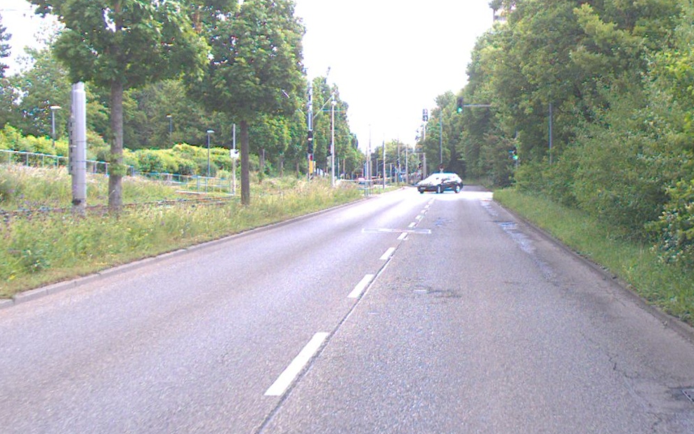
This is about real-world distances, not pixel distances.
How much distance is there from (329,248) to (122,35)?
5.80 metres

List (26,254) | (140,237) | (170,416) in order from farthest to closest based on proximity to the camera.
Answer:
(140,237), (26,254), (170,416)

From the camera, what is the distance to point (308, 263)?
1950cm

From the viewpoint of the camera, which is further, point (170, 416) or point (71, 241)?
point (71, 241)

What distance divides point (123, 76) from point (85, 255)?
538cm

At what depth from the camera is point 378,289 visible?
15.2 m

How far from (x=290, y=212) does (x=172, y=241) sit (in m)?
16.0

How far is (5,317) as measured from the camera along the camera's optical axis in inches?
480

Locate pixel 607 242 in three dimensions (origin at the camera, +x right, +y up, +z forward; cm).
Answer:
(473, -46, 2033)

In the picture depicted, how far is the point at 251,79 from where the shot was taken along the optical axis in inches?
1279

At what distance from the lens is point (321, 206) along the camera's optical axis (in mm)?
45767

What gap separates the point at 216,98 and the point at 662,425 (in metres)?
29.2

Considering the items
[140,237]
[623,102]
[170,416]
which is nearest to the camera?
[170,416]

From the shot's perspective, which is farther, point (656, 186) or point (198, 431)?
point (656, 186)

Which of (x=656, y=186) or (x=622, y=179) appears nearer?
(x=656, y=186)

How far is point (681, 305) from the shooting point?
11.4 m

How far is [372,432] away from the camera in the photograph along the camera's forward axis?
6.76 m

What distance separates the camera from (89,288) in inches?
595

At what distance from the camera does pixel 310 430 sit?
693cm

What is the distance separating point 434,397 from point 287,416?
1094mm

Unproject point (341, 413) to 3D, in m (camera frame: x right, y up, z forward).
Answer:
(-0.03, -1.21, 7.43)

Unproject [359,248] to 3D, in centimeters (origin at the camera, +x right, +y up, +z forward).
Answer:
(26, -61, 2339)

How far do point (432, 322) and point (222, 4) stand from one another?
38.8 ft
